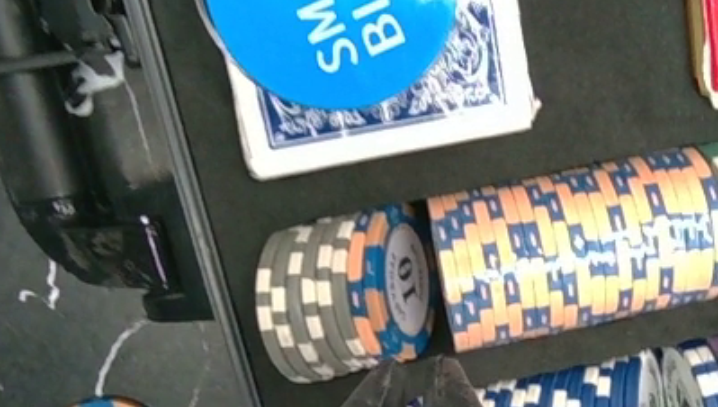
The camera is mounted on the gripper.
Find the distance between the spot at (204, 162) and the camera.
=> 7 in
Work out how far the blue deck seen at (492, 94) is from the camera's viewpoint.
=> 7 in
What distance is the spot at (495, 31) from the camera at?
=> 7 in
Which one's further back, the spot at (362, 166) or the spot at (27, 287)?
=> the spot at (27, 287)
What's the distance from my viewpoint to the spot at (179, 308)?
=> 8 in
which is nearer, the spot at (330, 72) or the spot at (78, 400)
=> the spot at (330, 72)
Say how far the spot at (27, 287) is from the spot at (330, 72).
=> 5 in
